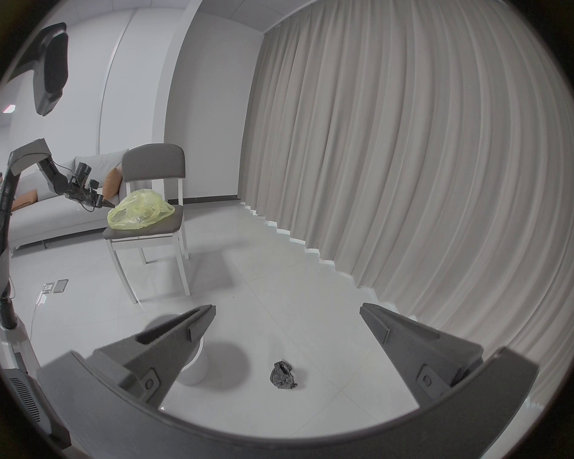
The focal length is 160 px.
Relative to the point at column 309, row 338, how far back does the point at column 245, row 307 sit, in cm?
11.4 centimeters farther.
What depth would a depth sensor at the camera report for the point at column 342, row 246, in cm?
Roughly 118.7 centimeters.
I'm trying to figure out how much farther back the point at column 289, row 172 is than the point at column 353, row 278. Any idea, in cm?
That's about 34.2 centimeters.
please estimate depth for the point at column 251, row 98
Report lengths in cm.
188.6 centimeters.
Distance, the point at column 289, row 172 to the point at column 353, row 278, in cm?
Close to 113.9 centimeters.
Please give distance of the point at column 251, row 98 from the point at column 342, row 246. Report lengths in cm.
Close to 242.1 centimeters.
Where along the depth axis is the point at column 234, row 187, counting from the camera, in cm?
Approximately 247.6 centimeters.
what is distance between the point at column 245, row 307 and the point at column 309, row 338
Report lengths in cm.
My estimate is 37.9 centimeters.
